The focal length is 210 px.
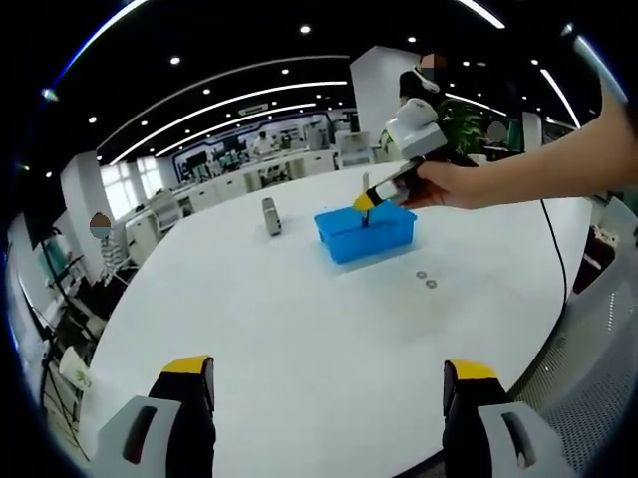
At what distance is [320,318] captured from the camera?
0.261m

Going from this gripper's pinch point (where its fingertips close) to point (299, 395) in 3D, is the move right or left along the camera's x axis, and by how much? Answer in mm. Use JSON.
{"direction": "left", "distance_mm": 34}

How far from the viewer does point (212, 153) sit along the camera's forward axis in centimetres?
436.9

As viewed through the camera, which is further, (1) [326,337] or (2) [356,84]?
(2) [356,84]

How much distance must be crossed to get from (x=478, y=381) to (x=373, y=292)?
0.727ft

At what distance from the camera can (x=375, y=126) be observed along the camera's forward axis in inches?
116.96

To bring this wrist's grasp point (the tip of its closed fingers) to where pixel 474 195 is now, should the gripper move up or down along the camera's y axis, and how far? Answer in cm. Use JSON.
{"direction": "up", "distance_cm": 13.4}

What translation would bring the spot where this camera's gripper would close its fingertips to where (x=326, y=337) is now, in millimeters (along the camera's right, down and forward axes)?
(-8, 33, 119)

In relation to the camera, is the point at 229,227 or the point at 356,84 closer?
the point at 229,227

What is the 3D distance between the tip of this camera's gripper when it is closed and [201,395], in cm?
7.9

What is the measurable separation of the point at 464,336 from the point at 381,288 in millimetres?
134

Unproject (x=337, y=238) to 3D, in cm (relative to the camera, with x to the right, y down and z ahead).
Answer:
(1.1, -3.1, 32.7)

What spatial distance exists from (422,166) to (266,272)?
11.94 inches

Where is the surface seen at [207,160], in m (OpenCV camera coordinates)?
(-3.182, -2.544, 4.344)

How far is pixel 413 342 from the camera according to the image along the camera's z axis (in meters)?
0.207

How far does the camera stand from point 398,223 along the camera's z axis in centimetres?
34.5

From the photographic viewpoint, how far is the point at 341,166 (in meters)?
2.670

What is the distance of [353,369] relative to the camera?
19.3 cm

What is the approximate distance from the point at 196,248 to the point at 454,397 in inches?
25.52

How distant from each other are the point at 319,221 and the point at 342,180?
0.550 metres

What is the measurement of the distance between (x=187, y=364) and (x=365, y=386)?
0.526ft

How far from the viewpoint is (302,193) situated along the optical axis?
2.551ft

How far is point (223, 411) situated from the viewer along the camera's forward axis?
6.22 inches

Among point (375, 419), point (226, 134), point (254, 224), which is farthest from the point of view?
point (226, 134)

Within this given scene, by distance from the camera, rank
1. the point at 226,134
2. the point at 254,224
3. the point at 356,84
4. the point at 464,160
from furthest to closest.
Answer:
1. the point at 226,134
2. the point at 356,84
3. the point at 254,224
4. the point at 464,160

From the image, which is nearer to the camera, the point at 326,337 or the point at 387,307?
the point at 326,337

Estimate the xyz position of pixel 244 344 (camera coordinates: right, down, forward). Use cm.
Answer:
(-11.0, 10.9, 23.7)
